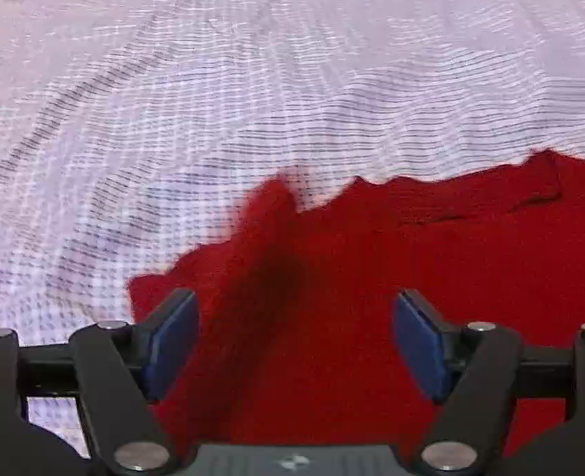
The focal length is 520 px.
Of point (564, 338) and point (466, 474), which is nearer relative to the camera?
point (466, 474)

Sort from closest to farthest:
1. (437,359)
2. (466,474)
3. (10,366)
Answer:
1. (466,474)
2. (10,366)
3. (437,359)

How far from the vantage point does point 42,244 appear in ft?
1.005

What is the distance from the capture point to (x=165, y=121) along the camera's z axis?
400 mm

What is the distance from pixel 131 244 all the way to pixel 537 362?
26.5 cm

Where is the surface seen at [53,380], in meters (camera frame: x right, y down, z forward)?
(-0.046, 0.028, 0.091)

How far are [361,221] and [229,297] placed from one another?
97 mm

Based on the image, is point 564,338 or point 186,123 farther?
point 186,123

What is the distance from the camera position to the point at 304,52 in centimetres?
47.0

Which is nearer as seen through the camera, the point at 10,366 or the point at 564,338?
the point at 10,366

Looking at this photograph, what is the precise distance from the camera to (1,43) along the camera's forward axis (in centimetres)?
54.5

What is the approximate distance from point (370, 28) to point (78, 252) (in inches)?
14.68

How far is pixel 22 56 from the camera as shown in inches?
20.14

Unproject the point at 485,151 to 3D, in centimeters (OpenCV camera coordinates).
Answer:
(14.1, -6.1, 36.2)

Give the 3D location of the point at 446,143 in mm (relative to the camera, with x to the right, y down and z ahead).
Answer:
(113, -68, 368)

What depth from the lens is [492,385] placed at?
81 millimetres

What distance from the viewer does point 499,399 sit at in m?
0.076

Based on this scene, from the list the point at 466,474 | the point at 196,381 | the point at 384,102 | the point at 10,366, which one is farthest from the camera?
the point at 384,102

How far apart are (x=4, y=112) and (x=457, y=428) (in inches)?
18.85

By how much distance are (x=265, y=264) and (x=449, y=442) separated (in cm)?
22.4

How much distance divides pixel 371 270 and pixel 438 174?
10.3 cm

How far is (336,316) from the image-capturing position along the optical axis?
0.267 metres

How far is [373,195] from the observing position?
0.329 m
